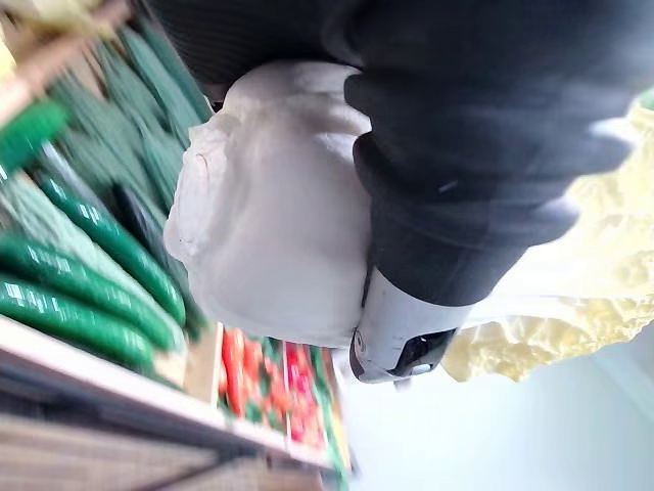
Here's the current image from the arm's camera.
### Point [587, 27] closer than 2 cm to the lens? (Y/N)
N

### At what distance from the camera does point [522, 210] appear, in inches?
2.8 in

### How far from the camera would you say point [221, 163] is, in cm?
10.1 cm

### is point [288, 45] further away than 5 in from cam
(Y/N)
N

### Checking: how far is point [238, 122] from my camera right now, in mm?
97 mm

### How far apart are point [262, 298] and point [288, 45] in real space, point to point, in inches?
3.1 in

